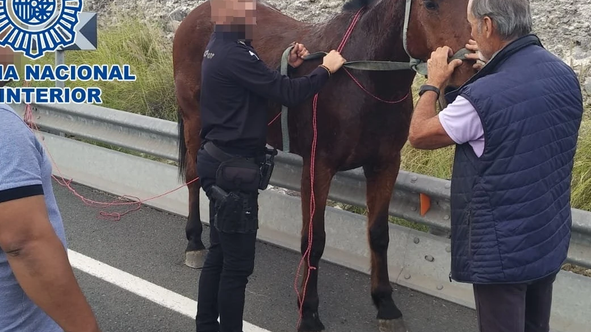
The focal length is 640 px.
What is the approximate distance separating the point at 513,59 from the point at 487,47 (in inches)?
5.9

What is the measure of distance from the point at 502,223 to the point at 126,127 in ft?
14.7

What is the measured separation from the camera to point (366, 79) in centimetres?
381

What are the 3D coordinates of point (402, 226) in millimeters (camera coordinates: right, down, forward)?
(767, 435, 4591)

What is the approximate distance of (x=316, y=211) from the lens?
4.00 meters

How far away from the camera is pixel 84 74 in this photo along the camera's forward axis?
4794 mm

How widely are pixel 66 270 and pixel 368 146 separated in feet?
7.72

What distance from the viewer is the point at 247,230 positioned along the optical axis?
3.43 m

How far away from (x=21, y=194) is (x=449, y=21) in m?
2.28

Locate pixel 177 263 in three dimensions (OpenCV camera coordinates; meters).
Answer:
(-0.89, 0.74, 5.05)

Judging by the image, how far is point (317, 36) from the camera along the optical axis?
4249 millimetres

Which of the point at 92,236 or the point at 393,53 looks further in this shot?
the point at 92,236

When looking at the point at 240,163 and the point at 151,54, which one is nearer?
the point at 240,163

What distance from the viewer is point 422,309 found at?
4.23m

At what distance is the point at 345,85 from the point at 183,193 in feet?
8.43

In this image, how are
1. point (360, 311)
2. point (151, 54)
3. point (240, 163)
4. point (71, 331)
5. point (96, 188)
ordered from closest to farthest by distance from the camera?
point (71, 331)
point (240, 163)
point (360, 311)
point (96, 188)
point (151, 54)

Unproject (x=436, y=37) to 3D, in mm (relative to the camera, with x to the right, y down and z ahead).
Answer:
(742, -676, 3318)

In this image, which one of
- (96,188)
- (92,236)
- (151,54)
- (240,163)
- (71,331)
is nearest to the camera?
(71,331)

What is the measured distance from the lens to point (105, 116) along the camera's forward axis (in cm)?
630

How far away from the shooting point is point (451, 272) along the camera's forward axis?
105 inches

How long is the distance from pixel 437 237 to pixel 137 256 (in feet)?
7.66

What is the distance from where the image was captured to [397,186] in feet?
14.7

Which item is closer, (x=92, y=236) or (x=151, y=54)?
(x=92, y=236)
